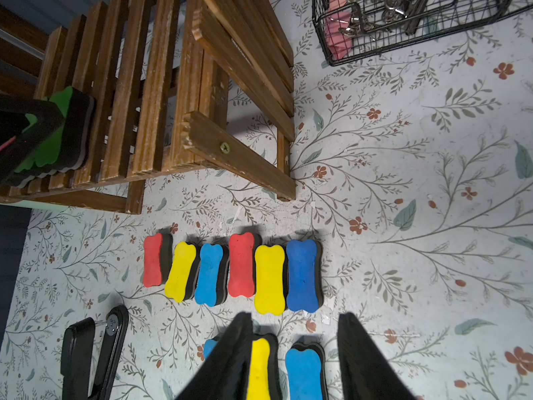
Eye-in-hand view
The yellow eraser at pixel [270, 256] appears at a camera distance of 263 mm.
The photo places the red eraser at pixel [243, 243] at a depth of 279 mm.
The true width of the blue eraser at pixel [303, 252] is 35 mm.
